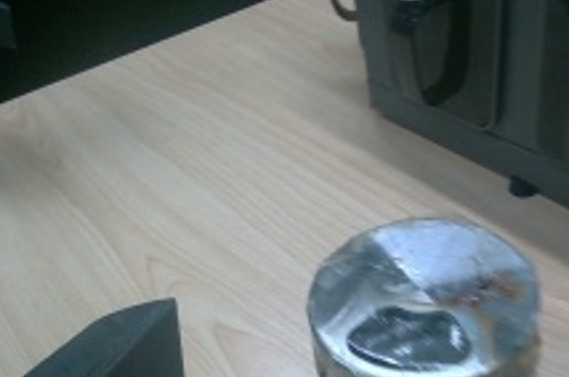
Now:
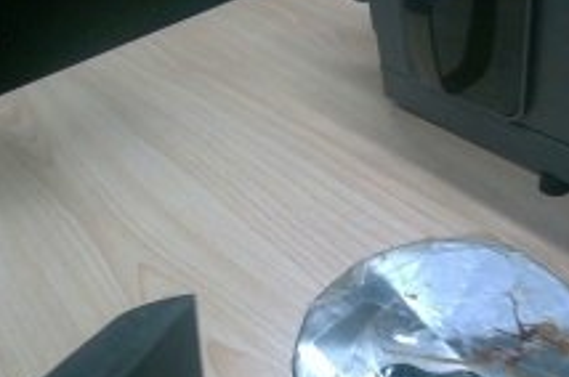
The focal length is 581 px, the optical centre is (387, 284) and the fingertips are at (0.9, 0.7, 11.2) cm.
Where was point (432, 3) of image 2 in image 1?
[414, 27]
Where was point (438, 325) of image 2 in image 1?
[419, 279]
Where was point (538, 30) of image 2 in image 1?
[505, 52]
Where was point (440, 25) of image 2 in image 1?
[421, 45]
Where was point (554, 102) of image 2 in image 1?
[520, 114]
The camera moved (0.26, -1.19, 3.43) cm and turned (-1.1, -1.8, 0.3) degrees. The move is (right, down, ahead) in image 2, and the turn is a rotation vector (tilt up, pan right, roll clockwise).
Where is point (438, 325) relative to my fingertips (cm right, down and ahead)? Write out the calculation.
In image 1: (419, 279)
Lens distortion: small
Without the rotation = (419, 279) rotated by (1.1, 1.8, -0.3) degrees = (437, 268)
Parallax in y = 268 − 325 = -57 px
Pixels from centre = 268 − 284 = -16 px
Depth = (focal length × move down − pixels from centre × move ahead) / parallax = (581 × (-1.19) − (-16) × 3.43) / (-57) = (-691.39 − (-54.88)) / (-57) = -636.51 / (-57) = 11.2 cm
Right of the camera = (x − centre x) × depth / focal length = (438 − 387) × 11.2 / 581 = 1.0 cm
Down from the camera = (y − centre y) × depth / focal length = (325 − 284) × 11.2 / 581 = 0.8 cm
From the fingertips = (right, down, depth) − fingertips = (1.0, 0.8, 11.2) − (0.9, 0.7, 11.2) = (0.1, 0.1, 0.0) cm
Between the fingers? yes
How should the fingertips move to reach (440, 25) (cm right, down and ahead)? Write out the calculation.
In image 1: (421, 45)
Lens distortion: small
Without the rotation = (421, 45) rotated by (1.1, 1.8, -0.3) degrees = (438, 31)
Parallax in y = 31 − 25 = 6 px, too small to triangulate
Depth by eye ≈ 26.9 cm
Right of the camera = (x − centre x) × depth / focal length = (440 − 387) × 26.9 / 581 = 2.5 cm
Down from the camera = (y − centre y) × depth / focal length = (25 − 284) × 26.9 / 581 = -12.0 cm
From the fingertips = (right, down, depth) − fingertips = (2.5, -12.0, 26.9) − (0.9, 0.7, 11.2) = (1.6, -12.7, 15.7) cm
Between the fingers? no
